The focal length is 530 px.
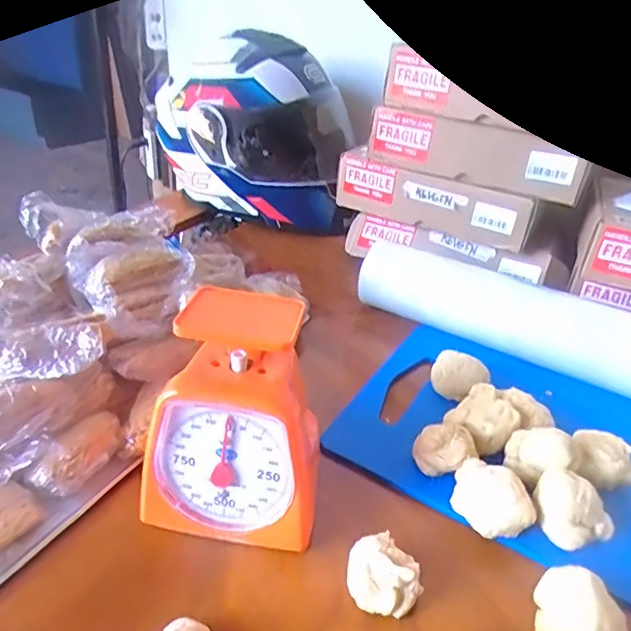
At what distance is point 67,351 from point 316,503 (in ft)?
0.719

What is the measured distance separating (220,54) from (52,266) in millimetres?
606

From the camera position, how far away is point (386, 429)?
0.477 m

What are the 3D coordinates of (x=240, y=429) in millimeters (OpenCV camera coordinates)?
(-50, 75, 346)

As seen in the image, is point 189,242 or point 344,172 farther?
point 189,242

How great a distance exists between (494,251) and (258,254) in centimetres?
35.4

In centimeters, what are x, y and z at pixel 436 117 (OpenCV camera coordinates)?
(14.5, -23.7, 62.9)

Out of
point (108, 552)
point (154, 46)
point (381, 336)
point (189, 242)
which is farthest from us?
point (154, 46)

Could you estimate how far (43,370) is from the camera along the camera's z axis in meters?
0.378

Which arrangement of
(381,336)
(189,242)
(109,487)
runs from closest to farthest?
(109,487) → (381,336) → (189,242)

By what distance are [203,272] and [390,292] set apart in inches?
8.96

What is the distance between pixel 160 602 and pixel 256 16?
93.7cm

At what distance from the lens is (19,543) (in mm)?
352

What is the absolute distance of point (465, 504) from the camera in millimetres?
393

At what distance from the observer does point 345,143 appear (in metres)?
0.807

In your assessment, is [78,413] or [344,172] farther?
[344,172]

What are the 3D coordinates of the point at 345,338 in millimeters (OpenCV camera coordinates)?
(37, 27, 641)

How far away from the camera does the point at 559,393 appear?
53.4 cm

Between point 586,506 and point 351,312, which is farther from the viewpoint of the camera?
point 351,312

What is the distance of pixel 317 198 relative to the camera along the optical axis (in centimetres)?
80.5

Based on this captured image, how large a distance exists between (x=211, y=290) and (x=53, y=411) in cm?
15.4

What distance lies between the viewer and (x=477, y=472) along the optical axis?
1.309 feet

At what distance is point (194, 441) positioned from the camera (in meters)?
0.357
